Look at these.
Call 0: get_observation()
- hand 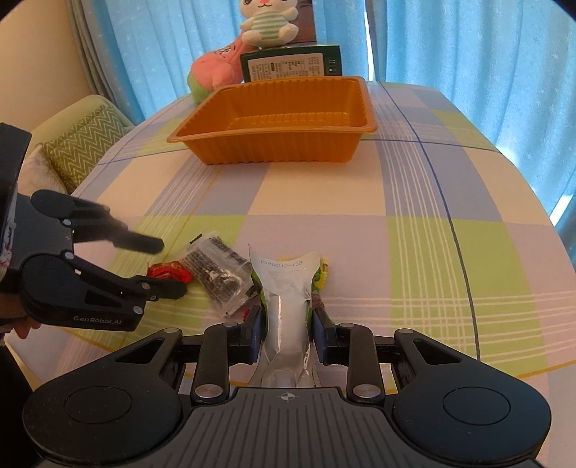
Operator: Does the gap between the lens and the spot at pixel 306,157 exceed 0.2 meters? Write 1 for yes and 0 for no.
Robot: 1
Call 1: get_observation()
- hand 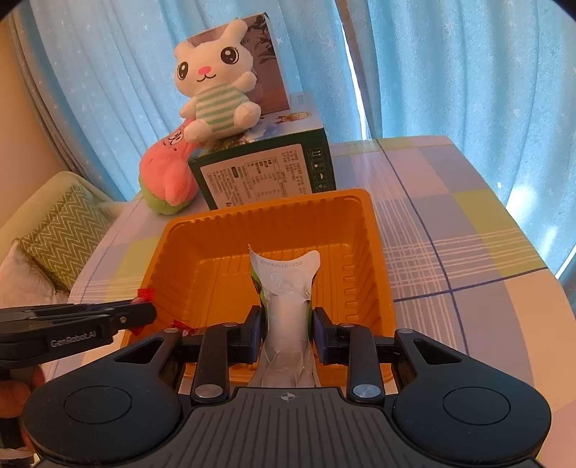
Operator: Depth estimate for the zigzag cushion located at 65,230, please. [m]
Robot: 0.843 meters
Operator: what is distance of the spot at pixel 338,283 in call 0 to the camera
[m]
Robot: 0.217 meters
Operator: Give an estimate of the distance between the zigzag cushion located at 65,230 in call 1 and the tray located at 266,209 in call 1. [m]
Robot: 1.041 meters
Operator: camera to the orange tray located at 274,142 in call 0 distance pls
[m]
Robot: 0.315 meters
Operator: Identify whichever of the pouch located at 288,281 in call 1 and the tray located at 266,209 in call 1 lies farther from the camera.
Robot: the tray
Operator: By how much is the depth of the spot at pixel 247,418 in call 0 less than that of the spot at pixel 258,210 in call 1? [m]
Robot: 0.275 meters
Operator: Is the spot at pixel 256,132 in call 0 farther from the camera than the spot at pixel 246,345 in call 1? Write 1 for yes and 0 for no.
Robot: 1
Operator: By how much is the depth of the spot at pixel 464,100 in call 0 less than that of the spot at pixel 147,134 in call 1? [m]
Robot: 0.241 meters
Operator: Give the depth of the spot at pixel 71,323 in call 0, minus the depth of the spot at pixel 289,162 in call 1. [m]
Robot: -0.241 meters
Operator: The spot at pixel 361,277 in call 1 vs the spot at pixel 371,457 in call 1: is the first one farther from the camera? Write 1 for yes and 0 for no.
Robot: 1
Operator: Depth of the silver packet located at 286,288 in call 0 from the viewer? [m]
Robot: 0.138 meters
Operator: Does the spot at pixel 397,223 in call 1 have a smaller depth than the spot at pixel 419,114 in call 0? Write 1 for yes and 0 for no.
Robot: 1
